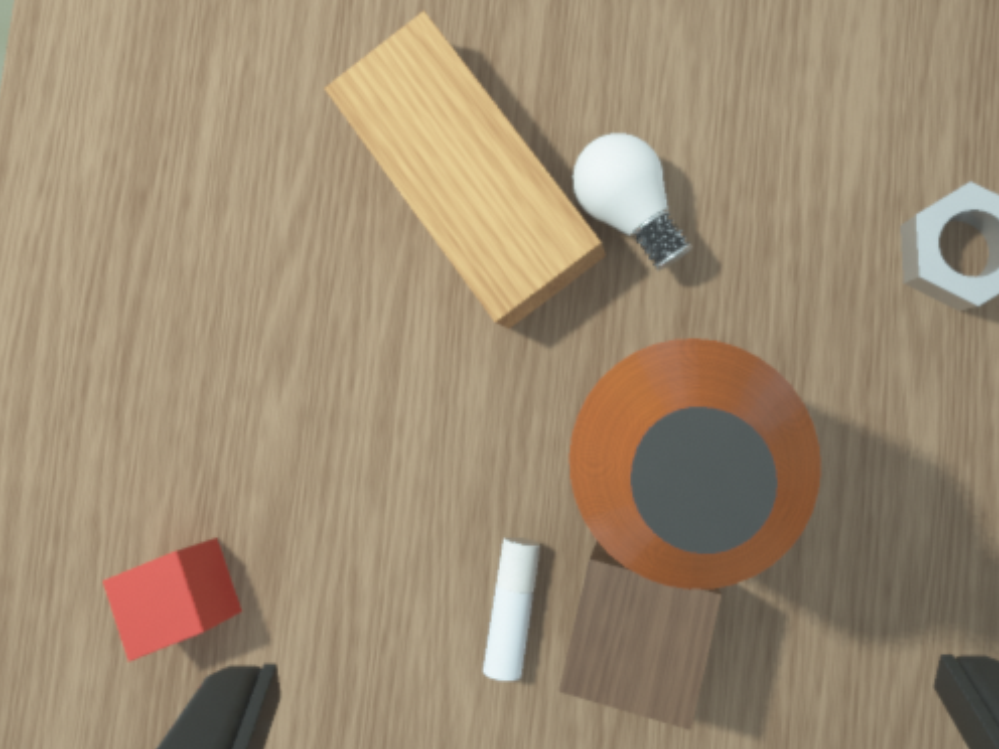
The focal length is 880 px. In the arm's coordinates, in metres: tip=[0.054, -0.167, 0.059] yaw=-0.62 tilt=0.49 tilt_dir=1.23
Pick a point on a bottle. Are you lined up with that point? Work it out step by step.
Bottle: at (695, 464)
Going straight down, the gripper lands at: (633, 525)
Offset right in the picture ~ 0.014 m
Offset up in the picture ~ 0.017 m
Picture right, in the arm's axes = (cos(yaw), sin(yaw)) = (cos(-0.62), sin(-0.62)) = (0.814, -0.581)
Picture up, in the arm's axes = (-sin(yaw), cos(yaw)) = (0.581, 0.814)
Move = offset right * picture right + offset up * picture up = 0.014 * (0.814, -0.581) + 0.017 * (0.581, 0.814) = (0.021, 0.006) m
New position = tip + move = (0.054, -0.167) + (0.021, 0.006) = (0.075, -0.161) m
Length of the move = sqrt(0.021**2 + 0.006**2) = 0.022 m
Lined up (within 0.02 m)? 0.022 >= 0.02, so no
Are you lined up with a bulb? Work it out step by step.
Bulb: at (629, 196)
Going straight down, the gripper lands at: (633, 525)
Offset right in the picture ~ -0.002 m
Offset up in the picture ~ 0.103 m
Picture right, in the arm's axes = (cos(yaw), sin(yaw)) = (cos(-0.62), sin(-0.62)) = (0.814, -0.581)
Picture up, in the arm's axes = (-sin(yaw), cos(yaw)) = (0.581, 0.814)
Move = offset right * picture right + offset up * picture up = -0.002 * (0.814, -0.581) + 0.103 * (0.581, 0.814) = (0.058, 0.085) m
New position = tip + move = (0.054, -0.167) + (0.058, 0.085) = (0.112, -0.082) m
Length of the move = sqrt(0.058**2 + 0.085**2) = 0.103 m
Lined up (within 0.02 m)? 0.103 >= 0.02, so no
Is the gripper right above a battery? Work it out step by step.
Battery: at (512, 609)
Going straight down, the gripper lands at: (633, 525)
Offset right in the picture ~ -0.049 m
Offset up in the picture ~ -0.047 m
Picture right, in the arm's axes = (cos(yaw), sin(yaw)) = (cos(-0.62), sin(-0.62)) = (0.814, -0.581)
Picture up, in the arm's axes = (-sin(yaw), cos(yaw)) = (0.581, 0.814)
Move = offset right * picture right + offset up * picture up = -0.049 * (0.814, -0.581) + (-0.047) * (0.581, 0.814) = (-0.067, -0.010) m
New position = tip + move = (0.054, -0.167) + (-0.067, -0.010) = (-0.013, -0.177) m
Length of the move = sqrt((-0.067)**2 + (-0.010)**2) = 0.068 m
Lined up (within 0.02 m)? 0.068 >= 0.02, so no
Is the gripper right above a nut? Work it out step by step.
Nut: at (997, 234)
Going straight down, the gripper lands at: (633, 525)
Offset right in the picture ~ 0.130 m
Offset up in the picture ~ 0.088 m
Picture right, in the arm's axes = (cos(yaw), sin(yaw)) = (cos(-0.62), sin(-0.62)) = (0.814, -0.581)
Picture up, in the arm's axes = (-sin(yaw), cos(yaw)) = (0.581, 0.814)
Move = offset right * picture right + offset up * picture up = 0.130 * (0.814, -0.581) + 0.088 * (0.581, 0.814) = (0.157, -0.004) m
New position = tip + move = (0.054, -0.167) + (0.157, -0.004) = (0.211, -0.171) m
Length of the move = sqrt(0.157**2 + (-0.004)**2) = 0.157 m
Lined up (within 0.02 m)? 0.157 >= 0.02, so no
